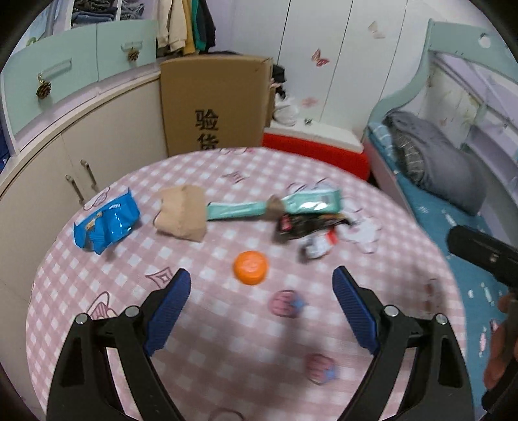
Between the blue snack bag at 105,223 and the mint green wrapper at 313,202, the distance is 21.8 centimetres.
A string stretched from the small orange cap at 250,267 to the brown paper bag at 183,214 would measure 8.3 centimetres.
For the round table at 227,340 versus the small orange cap, closer to the camera is the round table.
The breadth of the small orange cap is about 3.1 centimetres.
Looking through the camera, the brown paper bag at 183,214 is about 18.4 centimetres away.
In camera coordinates, the blue snack bag at 105,223 has a depth of 15.4 centimetres.
